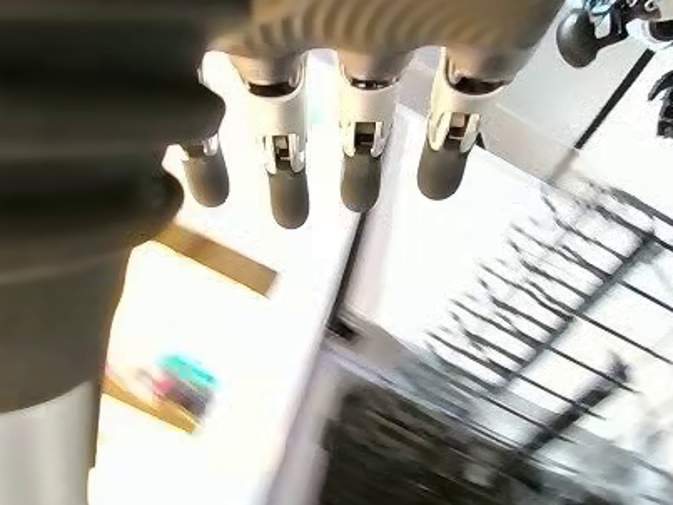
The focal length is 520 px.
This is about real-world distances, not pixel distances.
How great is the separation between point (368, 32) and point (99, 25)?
43 millimetres

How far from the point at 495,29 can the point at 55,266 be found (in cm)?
7.0

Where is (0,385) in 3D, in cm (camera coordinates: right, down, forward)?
(-4.1, 1.6, 6.0)

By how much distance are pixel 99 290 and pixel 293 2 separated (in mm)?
44

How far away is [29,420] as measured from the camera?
0.064 metres

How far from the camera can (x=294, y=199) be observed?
189 mm

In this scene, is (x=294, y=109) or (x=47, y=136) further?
(x=294, y=109)

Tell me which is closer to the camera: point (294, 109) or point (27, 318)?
point (27, 318)

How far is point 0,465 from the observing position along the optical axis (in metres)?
0.064

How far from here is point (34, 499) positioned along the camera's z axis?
0.068m

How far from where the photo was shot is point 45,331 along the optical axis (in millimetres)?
61

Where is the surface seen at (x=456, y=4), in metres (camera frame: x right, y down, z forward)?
(0.016, -0.033, 0.079)

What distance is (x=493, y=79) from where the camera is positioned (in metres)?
0.126

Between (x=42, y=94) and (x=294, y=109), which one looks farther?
(x=294, y=109)

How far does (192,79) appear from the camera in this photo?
6.4 cm

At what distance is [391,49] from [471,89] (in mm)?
50

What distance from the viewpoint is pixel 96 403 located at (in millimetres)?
74

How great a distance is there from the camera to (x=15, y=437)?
2.50 inches

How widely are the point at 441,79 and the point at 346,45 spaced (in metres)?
0.055

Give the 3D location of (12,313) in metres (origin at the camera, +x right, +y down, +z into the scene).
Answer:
(-0.038, 0.007, 0.058)
